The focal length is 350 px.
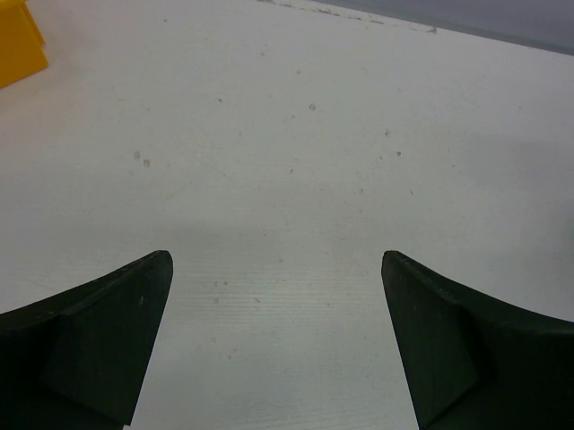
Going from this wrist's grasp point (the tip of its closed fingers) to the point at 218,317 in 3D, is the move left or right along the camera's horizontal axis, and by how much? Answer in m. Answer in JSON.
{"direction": "left", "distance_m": 0.053}

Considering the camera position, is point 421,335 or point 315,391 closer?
point 421,335

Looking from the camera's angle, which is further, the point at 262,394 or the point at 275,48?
the point at 275,48

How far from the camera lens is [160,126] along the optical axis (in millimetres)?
329

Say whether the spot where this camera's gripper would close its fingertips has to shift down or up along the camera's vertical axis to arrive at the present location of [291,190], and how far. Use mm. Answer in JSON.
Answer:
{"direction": "up", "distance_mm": 51}

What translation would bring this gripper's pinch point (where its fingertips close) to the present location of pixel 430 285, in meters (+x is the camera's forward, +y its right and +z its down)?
(-0.046, 0.049, -0.004)

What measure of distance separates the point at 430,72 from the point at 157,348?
1.460 feet

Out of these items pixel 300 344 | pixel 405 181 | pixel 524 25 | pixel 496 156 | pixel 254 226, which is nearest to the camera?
pixel 300 344

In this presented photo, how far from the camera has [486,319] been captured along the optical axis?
75 millimetres

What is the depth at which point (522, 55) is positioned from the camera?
0.516 meters

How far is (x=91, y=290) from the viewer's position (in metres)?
0.097

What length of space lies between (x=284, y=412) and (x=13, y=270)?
234 millimetres

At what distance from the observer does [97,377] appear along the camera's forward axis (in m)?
0.092

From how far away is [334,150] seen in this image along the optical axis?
371 mm

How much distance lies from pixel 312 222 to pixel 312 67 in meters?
0.189

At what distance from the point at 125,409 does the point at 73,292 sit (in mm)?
42

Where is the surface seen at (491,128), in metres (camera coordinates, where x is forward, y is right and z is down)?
(0.447, 0.257, -0.115)

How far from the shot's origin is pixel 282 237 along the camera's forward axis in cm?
32.4

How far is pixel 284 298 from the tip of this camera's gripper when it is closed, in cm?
16.4

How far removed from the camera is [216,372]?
0.272 m

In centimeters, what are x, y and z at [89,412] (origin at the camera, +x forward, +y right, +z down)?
(8.9, -5.3, 5.0)

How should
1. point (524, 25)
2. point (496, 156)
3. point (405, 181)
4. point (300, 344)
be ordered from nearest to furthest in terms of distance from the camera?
point (300, 344) → point (405, 181) → point (496, 156) → point (524, 25)

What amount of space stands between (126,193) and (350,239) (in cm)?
20.8

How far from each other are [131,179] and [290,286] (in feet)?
0.552

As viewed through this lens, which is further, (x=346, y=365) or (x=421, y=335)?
(x=346, y=365)

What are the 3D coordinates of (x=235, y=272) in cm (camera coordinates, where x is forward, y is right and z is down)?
(30.2, -4.9, 4.7)

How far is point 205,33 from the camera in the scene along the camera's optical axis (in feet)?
1.242
